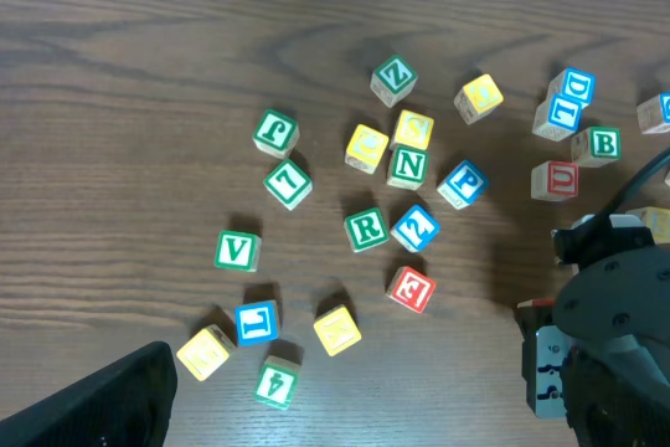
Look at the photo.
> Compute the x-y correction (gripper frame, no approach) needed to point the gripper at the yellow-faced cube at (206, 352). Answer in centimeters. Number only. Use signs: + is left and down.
[12.5, 15.9]
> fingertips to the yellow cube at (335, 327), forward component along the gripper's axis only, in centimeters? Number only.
18.9
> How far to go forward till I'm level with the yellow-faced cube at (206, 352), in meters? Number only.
0.170
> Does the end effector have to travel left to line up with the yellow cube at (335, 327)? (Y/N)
Y
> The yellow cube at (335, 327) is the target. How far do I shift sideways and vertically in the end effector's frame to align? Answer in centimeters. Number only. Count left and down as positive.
[2.4, 14.9]
